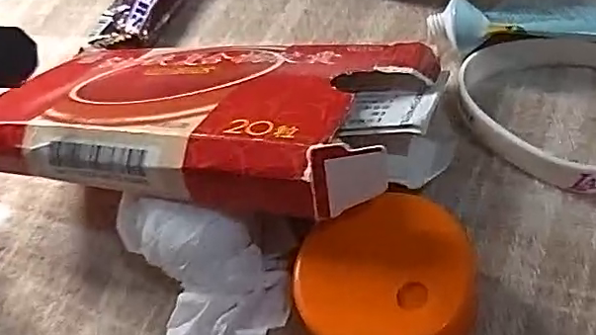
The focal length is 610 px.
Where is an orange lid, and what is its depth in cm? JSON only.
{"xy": [385, 291], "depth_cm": 14.5}
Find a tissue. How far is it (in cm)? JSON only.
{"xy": [212, 271], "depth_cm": 16.1}
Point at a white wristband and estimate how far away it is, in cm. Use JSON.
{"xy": [568, 123], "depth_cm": 19.2}
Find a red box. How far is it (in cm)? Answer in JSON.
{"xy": [193, 113], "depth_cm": 16.2}
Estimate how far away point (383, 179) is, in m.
0.150
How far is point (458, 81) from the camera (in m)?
0.210
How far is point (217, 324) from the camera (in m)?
0.158
